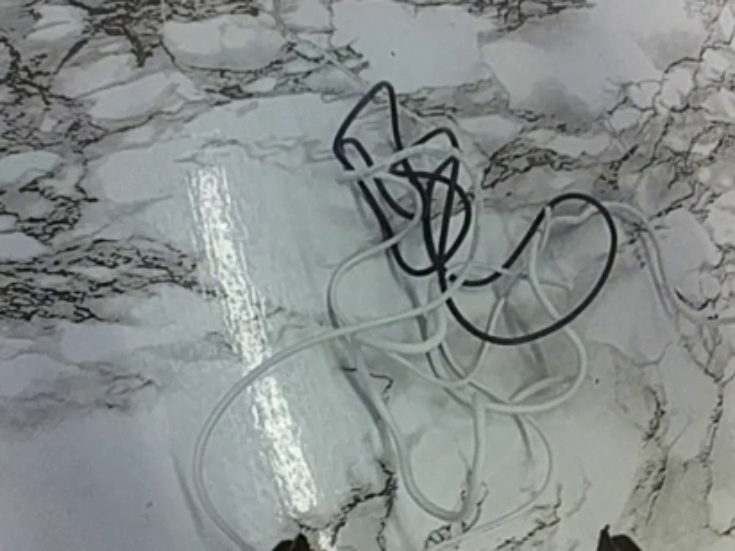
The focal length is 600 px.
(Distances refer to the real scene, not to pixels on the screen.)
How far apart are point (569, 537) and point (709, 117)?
201 mm

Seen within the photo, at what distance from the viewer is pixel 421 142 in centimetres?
19.3

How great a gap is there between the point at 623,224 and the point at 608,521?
0.353 feet

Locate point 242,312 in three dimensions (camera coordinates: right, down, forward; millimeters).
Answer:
(-34, 10, 162)

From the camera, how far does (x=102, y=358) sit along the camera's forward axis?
0.148 m

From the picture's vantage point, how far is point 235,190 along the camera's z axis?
0.559 feet

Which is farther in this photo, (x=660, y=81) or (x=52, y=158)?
(x=660, y=81)

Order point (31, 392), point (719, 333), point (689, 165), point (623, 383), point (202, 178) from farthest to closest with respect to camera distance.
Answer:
point (689, 165), point (719, 333), point (623, 383), point (202, 178), point (31, 392)

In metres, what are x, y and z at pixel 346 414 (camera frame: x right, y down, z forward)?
(-0.006, 0.038, 0.163)

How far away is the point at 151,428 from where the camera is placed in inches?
5.79

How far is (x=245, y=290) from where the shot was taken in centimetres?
16.4

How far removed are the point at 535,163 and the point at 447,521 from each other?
0.406 ft

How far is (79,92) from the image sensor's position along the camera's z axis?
0.164 meters

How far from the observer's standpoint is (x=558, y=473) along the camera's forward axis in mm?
175

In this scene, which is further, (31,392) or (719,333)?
(719,333)

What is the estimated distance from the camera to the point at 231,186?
171mm

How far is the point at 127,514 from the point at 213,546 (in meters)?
0.023

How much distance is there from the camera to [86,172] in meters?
0.159

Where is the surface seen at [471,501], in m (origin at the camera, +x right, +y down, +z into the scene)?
(0.029, 0.066, 0.165)

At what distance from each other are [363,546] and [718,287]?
17.2 centimetres

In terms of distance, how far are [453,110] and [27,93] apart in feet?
0.458

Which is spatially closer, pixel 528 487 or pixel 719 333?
pixel 528 487

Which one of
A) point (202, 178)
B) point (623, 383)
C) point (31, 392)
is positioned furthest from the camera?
point (623, 383)
